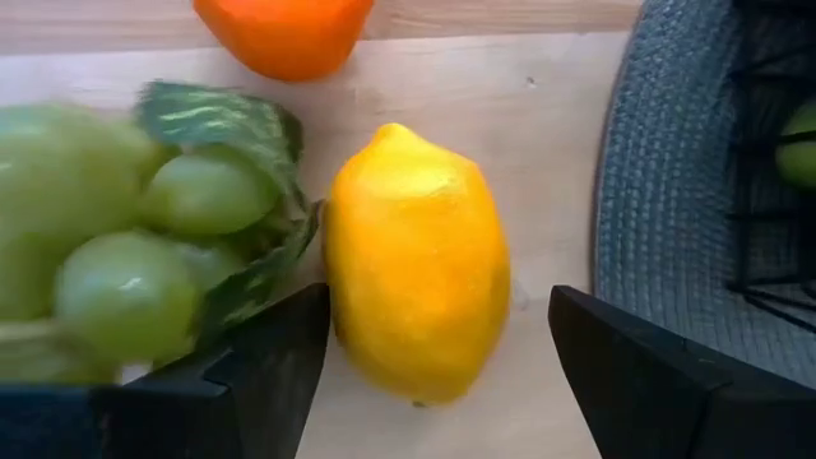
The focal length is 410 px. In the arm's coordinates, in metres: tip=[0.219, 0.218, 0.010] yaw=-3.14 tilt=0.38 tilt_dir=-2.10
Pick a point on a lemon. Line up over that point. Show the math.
Lemon: at (417, 260)
Where the gripper would land: (448, 305)
Offset right in the picture ≈ -0.013 m
Offset up in the picture ≈ 0.014 m
Picture right, in the arm's axes = (cos(yaw), sin(yaw)) = (cos(-3.14), sin(-3.14)) = (-1.000, -0.002)
Picture up, in the arm's axes = (-sin(yaw), cos(yaw)) = (0.002, -1.000)
Move = offset right × picture right + offset up × picture up = -0.013 × (-1.000, -0.002) + 0.014 × (0.002, -1.000) = (0.013, -0.014) m
New position = tip + move = (0.219, 0.218) + (0.013, -0.014) = (0.232, 0.204) m
Length of the move = √(0.013² + (-0.014)²) = 0.019 m
Lined up already (within 0.02 m)? 0.019 < 0.02, so yes
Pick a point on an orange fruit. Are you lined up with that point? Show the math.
Orange fruit: at (283, 32)
Where the gripper would land: (448, 305)
Offset right in the picture ≈ -0.041 m
Offset up in the picture ≈ 0.063 m
Picture right, in the arm's axes = (cos(yaw), sin(yaw)) = (cos(-3.14), sin(-3.14)) = (-1.000, -0.002)
Picture up, in the arm's axes = (-sin(yaw), cos(yaw)) = (0.002, -1.000)
Move = offset right × picture right + offset up × picture up = -0.041 × (-1.000, -0.002) + 0.063 × (0.002, -1.000) = (0.041, -0.063) m
New position = tip + move = (0.219, 0.218) + (0.041, -0.063) = (0.260, 0.155) m
Length of the move = √(0.041² + (-0.063)²) = 0.075 m
Lined up (within 0.02 m)? 0.075 ≥ 0.02, so no
